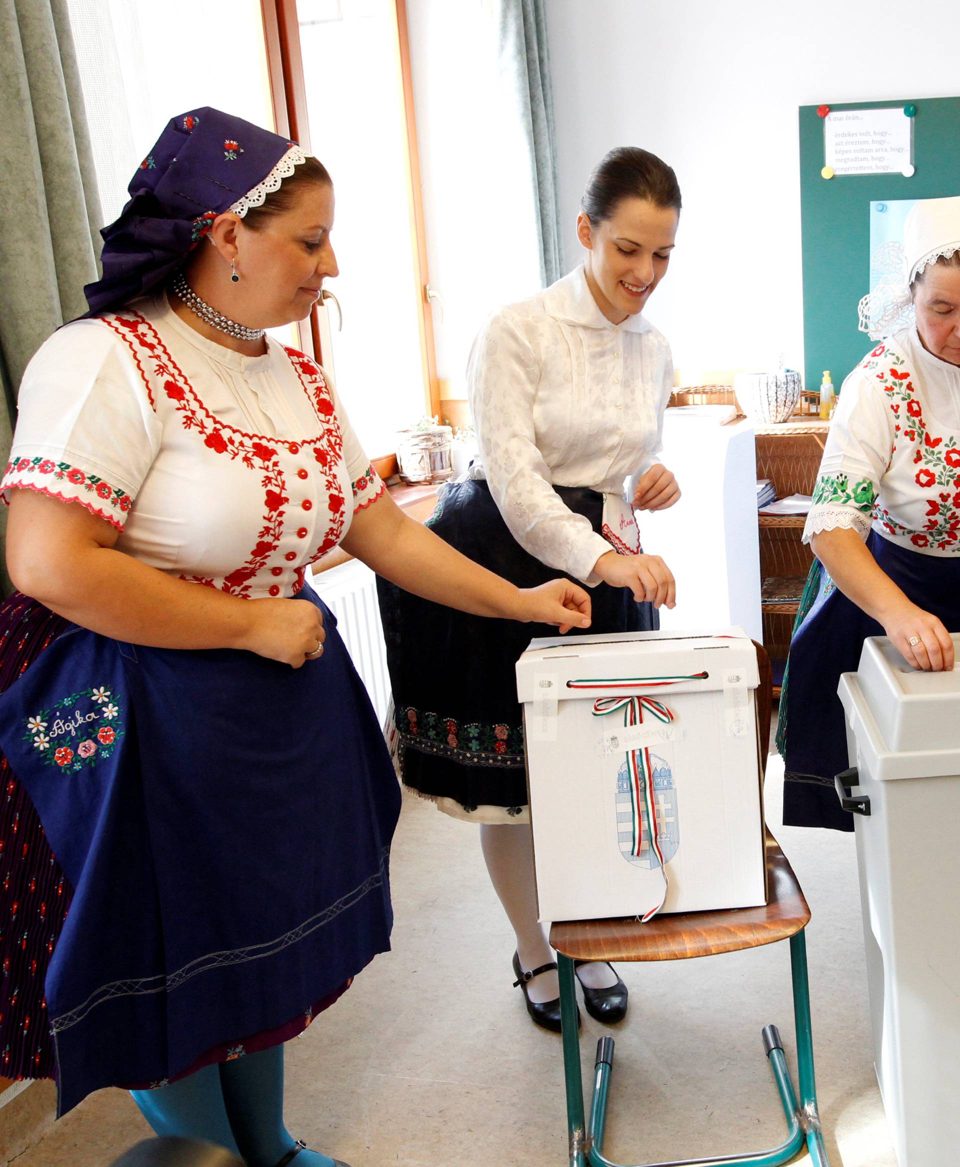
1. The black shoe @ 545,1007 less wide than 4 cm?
No.
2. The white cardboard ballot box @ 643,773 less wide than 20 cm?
No.
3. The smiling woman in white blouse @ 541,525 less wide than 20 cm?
No.
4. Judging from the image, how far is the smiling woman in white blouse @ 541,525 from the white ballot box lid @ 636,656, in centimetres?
Estimated: 31.6 cm.
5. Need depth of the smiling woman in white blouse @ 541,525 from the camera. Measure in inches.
About 110.6 in.
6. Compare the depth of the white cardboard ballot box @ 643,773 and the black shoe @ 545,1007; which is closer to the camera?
The white cardboard ballot box is nearer the lens.
